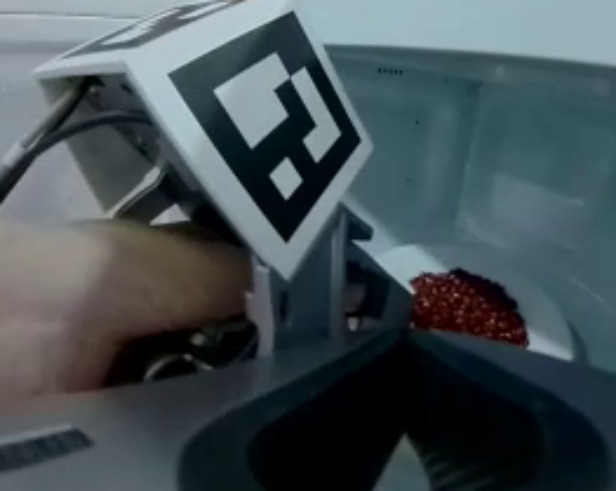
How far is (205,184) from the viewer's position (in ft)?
0.241

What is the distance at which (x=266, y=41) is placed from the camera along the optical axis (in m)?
0.084

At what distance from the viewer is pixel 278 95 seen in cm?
8.8

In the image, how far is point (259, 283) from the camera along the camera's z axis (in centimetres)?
8.8

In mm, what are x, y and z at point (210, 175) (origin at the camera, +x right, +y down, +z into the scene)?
(-21, -14, 74)

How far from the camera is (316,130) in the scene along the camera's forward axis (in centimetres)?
9.8

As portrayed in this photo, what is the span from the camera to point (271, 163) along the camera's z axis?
0.282 feet

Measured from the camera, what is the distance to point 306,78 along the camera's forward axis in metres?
0.095

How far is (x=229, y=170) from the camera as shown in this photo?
0.254 ft

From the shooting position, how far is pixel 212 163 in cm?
7.4

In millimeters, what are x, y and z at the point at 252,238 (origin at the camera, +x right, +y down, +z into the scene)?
(-12, -1, 82)
